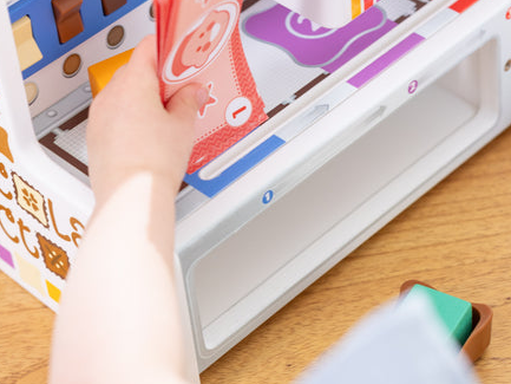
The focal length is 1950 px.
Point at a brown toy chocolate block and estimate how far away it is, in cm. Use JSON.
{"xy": [472, 326], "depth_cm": 96.8}
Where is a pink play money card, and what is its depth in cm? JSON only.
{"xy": [209, 37], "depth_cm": 88.3}
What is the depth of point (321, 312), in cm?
100.9
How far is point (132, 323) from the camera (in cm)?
74.8
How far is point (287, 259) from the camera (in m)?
1.014
